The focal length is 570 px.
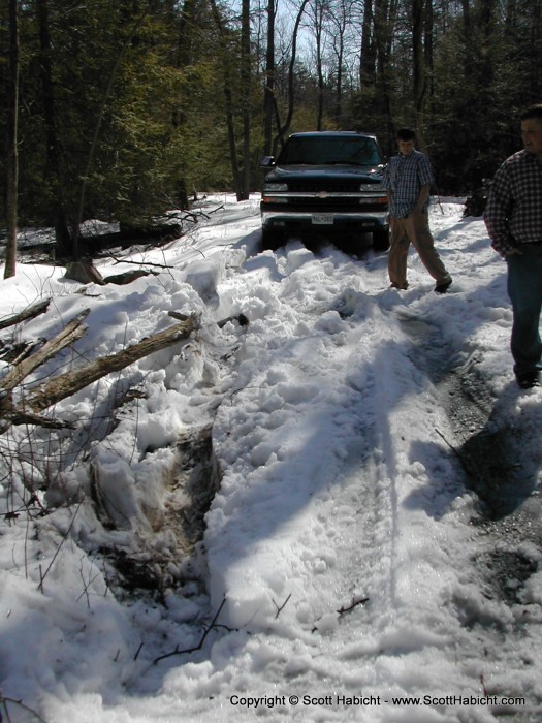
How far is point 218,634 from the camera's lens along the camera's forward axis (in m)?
2.63

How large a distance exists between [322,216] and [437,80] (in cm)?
1286

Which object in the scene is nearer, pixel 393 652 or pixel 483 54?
pixel 393 652

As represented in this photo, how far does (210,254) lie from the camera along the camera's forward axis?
9.86 m

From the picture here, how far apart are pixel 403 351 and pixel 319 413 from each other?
1438 millimetres

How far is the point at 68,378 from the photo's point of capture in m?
4.40

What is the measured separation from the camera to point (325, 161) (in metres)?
10.5

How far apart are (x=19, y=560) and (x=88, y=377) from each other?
1918mm

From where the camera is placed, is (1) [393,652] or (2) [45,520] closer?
(1) [393,652]

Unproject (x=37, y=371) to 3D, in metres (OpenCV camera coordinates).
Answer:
(-2.19, 0.09, 5.36)

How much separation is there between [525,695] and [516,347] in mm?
2671

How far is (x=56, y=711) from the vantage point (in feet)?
7.06

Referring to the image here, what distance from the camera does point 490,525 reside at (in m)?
3.13

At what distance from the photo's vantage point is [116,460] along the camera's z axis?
12.1 ft

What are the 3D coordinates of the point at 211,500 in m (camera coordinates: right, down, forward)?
(-0.39, 0.89, 3.68)

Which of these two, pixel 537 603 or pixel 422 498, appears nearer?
pixel 537 603

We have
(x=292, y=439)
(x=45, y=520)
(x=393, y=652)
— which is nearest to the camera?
(x=393, y=652)

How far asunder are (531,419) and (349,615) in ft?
6.79

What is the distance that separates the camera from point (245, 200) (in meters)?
23.0

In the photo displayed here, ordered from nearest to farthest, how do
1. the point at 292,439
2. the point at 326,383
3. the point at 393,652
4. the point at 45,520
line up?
the point at 393,652, the point at 45,520, the point at 292,439, the point at 326,383

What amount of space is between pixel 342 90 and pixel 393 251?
125 feet

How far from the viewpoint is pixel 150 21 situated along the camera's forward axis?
39.3 ft

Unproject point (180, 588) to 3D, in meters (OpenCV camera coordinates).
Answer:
(-0.47, 1.18, 2.98)
